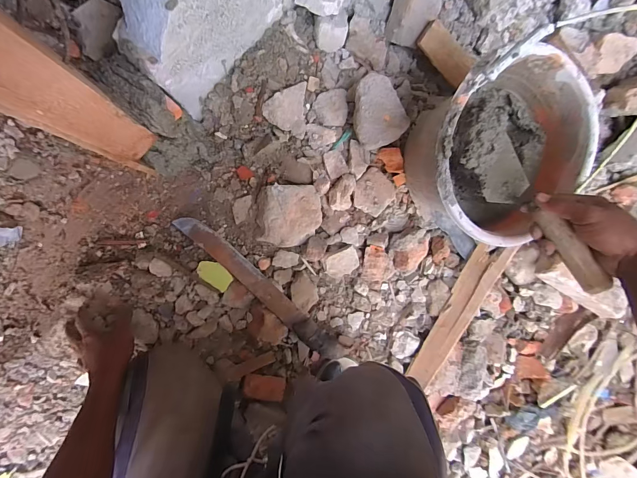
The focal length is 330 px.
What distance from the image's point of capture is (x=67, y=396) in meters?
0.579

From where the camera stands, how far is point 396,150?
0.600 m

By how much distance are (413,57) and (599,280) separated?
0.473 m

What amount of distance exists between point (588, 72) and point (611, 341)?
0.578 meters

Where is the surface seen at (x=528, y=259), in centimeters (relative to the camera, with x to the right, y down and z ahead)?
(42.5, 4.2, 66.6)

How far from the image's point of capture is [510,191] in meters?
0.466

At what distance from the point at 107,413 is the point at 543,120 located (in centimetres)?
78.6

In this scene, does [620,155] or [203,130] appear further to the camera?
[620,155]

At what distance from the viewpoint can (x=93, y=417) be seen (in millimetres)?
430

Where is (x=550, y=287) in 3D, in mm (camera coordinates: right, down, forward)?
(484, 100, 686)

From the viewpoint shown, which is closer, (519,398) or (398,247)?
(398,247)

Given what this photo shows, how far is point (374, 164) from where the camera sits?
0.612 m

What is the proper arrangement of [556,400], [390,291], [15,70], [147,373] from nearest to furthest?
[15,70] < [147,373] < [390,291] < [556,400]

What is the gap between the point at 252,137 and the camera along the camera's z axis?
22.46 inches

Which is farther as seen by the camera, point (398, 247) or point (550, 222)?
point (398, 247)

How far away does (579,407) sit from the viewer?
0.783 meters

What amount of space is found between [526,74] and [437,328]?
0.463m

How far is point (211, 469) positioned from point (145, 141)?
44.2 centimetres

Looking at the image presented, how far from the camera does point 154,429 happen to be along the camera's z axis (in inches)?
17.43

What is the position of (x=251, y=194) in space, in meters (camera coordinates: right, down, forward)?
(-0.116, -0.078, 0.576)

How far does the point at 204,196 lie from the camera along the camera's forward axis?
0.604m

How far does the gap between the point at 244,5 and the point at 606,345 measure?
3.194 ft

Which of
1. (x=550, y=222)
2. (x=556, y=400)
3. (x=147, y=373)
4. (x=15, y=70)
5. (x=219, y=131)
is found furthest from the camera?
(x=556, y=400)
